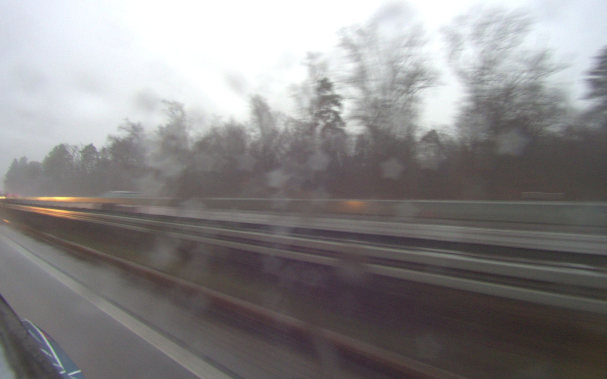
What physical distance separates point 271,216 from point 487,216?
117 inches

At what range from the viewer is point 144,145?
66.8 metres

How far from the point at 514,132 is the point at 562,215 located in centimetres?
2896

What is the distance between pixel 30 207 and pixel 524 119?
37.2 m

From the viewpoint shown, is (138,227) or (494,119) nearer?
(138,227)

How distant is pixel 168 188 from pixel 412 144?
159ft

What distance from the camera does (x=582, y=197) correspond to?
269cm

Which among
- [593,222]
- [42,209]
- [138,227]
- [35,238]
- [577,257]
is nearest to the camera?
[593,222]

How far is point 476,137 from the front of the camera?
2827 centimetres

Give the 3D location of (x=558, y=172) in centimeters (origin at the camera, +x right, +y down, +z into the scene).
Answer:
(1931, -116, 2344)

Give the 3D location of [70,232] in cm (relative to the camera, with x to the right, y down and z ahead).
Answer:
(-778, 145, 1074)

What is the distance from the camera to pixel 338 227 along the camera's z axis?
4.18 meters

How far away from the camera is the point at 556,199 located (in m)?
2.74

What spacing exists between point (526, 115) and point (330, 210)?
2972 centimetres

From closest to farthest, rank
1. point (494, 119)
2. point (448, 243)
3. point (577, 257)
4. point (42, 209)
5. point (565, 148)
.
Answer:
point (577, 257) < point (448, 243) < point (42, 209) < point (565, 148) < point (494, 119)

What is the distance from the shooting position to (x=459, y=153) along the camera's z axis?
1241 inches

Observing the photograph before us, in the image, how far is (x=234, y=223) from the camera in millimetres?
6504

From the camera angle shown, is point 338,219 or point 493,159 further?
point 493,159

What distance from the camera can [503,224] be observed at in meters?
3.00

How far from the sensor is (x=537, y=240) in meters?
3.05

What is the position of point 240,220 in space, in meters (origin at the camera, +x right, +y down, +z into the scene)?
(-1.04, 0.56, 5.56)

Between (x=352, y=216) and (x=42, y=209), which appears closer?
(x=352, y=216)

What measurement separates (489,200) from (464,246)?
0.87 meters
